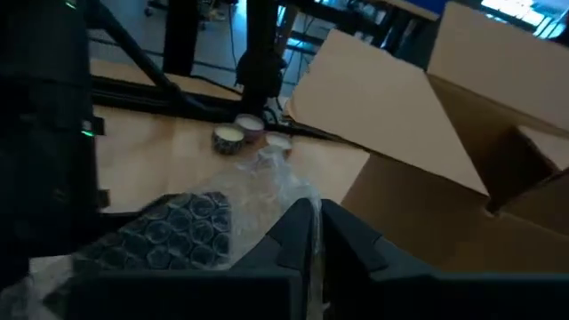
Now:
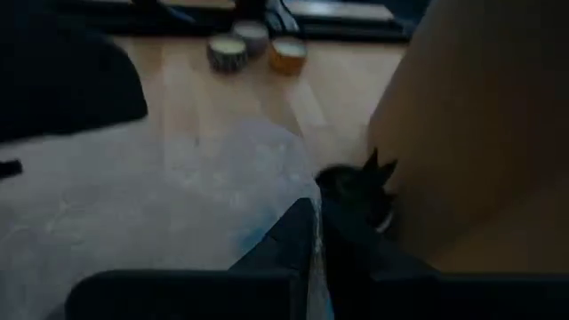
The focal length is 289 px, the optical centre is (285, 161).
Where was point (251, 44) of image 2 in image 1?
[248, 134]
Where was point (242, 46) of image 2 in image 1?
[241, 136]
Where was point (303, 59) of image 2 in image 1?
[290, 150]
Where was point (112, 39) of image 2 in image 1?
[134, 114]
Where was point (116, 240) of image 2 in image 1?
hidden
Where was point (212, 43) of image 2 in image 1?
[217, 130]
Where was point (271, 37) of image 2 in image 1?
[265, 131]
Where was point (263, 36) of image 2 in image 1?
[259, 129]
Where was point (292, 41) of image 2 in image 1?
[282, 135]
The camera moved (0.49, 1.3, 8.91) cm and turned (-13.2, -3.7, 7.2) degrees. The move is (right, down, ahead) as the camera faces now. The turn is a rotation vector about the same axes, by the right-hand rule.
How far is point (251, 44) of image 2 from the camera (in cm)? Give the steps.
Same point in image 1: (248, 134)
Lens distortion: small
With the camera's turn undone = (248, 134) rotated by (13.2, 3.7, -7.2) degrees = (258, 69)
Disparity in y = 69 - 44 = 25 px
Pixels from centre = 69 - 161 = -92 px
Depth = (focal length × move down - pixels from centre × move ahead) / disparity = (289 × 1.3 - (-92) × 8.91) / 25 = (375.7 - (-819.72)) / 25 = 1195.42 / 25 = 47.8 cm
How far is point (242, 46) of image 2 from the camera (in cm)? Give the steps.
Same point in image 1: (241, 136)
Lens distortion: small
With the camera's turn undone = (241, 136) rotated by (13.2, 3.7, -7.2) degrees = (251, 72)
Disparity in y = 72 - 46 = 26 px
Pixels from centre = 72 - 161 = -89 px
Depth = (focal length × move down - pixels from centre × move ahead) / disparity = (289 × 1.3 - (-89) × 8.91) / 26 = (375.7 - (-792.99)) / 26 = 1168.69 / 26 = 44.9 cm
